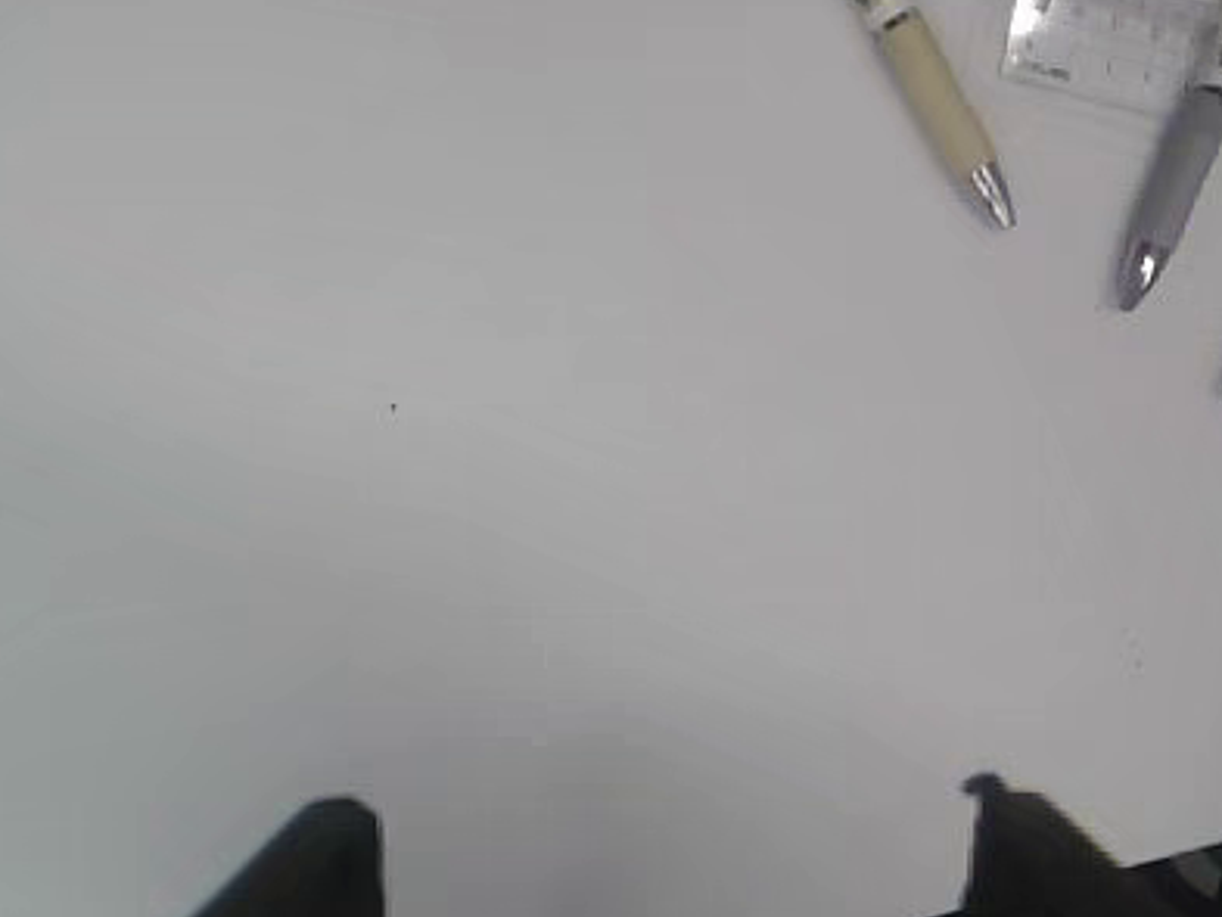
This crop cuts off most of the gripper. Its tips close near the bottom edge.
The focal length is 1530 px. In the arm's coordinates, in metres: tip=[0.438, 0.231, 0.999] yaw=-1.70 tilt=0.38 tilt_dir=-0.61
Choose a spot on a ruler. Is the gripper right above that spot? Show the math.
Ruler: at (1099, 38)
Where the gripper would land: (480, 604)
Offset right in the picture ≈ 0.147 m
Offset up in the picture ≈ 0.135 m
Picture right, in the arm's axes = (cos(yaw), sin(yaw)) = (cos(-1.70), sin(-1.70)) = (-0.129, -0.992)
Picture up, in the arm's axes = (-sin(yaw), cos(yaw)) = (0.992, -0.129)
Move = offset right * picture right + offset up * picture up = 0.147 * (-0.129, -0.992) + 0.135 * (0.992, -0.129) = (0.115, -0.163) m
Target = tip + move = (0.438, 0.231) + (0.115, -0.163) = (0.553, 0.068) m
Length of the move = sqrt(0.115^2 + (-0.163)^2) = 0.199 m
Lined up (within 0.02 m)? 0.199 >= 0.02, so no
